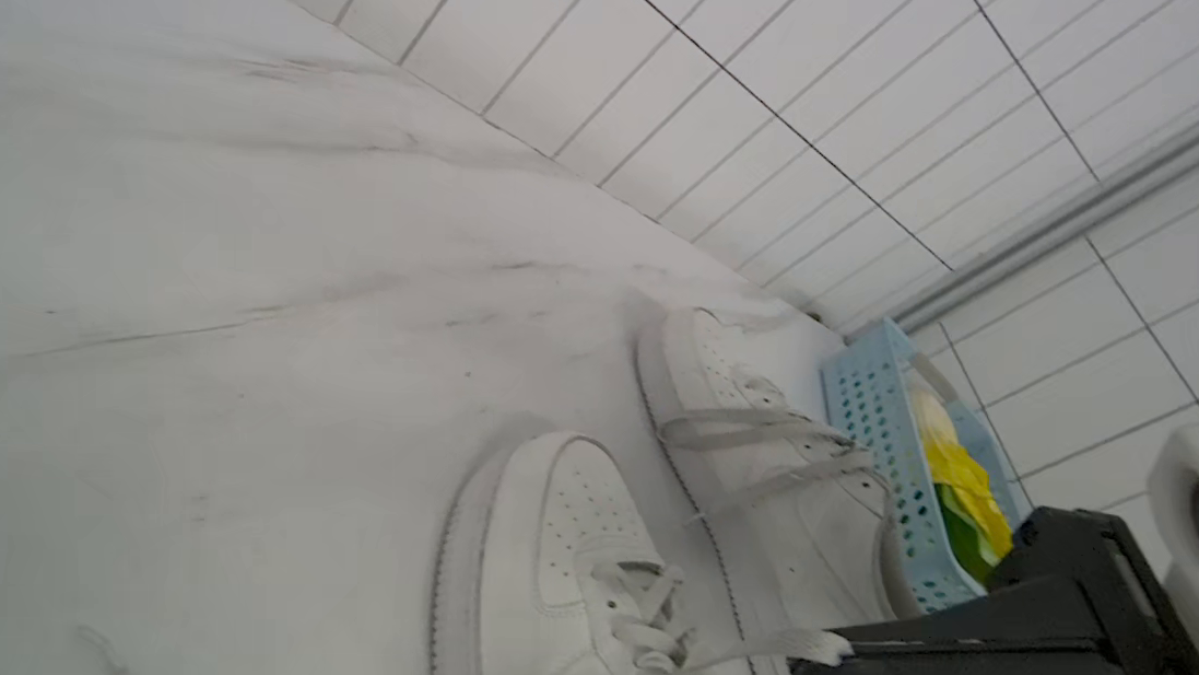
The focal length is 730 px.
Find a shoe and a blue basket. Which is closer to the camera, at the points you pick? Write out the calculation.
Shoe: pixel (785, 487), depth ≈ 43.8 cm
Blue basket: pixel (865, 377), depth ≈ 69.7 cm
Compare the depths: 43.8 < 69.7
Answer: shoe
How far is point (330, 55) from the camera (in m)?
0.465
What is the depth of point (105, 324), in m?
0.281
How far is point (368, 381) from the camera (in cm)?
35.7
